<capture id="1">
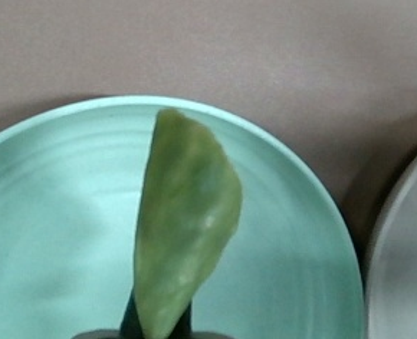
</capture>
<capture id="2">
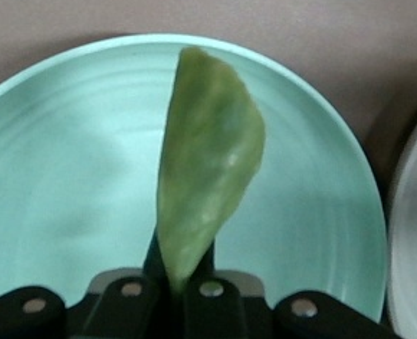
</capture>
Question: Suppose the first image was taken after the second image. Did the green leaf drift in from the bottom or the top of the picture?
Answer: The top

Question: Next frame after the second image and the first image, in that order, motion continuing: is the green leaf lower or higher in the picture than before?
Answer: Lower

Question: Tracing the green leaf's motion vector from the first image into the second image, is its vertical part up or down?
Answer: Up

